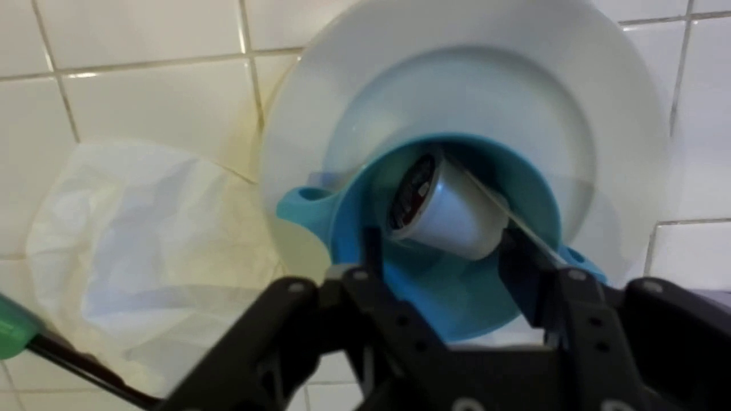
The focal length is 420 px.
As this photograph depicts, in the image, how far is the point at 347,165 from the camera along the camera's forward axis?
0.746ft

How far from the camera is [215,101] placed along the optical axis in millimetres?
233

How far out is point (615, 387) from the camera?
0.073 meters

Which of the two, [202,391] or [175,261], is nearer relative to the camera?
[202,391]

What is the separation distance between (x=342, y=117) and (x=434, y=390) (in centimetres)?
16.5

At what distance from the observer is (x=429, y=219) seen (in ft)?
0.601

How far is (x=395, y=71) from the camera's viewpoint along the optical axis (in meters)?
0.209

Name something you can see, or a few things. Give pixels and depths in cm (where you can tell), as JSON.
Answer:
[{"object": "white plate", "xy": [617, 120], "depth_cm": 20.7}, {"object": "blue cup", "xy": [457, 309]}, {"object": "thin pale stick", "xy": [528, 230]}]

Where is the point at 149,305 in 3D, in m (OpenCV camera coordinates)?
(-0.126, 0.057, 0.243)

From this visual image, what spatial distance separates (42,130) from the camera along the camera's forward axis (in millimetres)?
244

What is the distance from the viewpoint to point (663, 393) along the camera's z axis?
0.109m

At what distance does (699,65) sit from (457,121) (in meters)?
0.125

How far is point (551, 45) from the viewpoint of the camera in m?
0.197

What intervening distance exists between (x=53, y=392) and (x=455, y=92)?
0.357m

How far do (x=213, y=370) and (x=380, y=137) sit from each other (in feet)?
0.522

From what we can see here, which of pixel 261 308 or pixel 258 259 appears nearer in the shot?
pixel 261 308

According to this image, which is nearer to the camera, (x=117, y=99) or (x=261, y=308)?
(x=261, y=308)

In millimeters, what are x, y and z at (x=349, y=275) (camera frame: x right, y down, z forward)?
(-5, 21, 125)
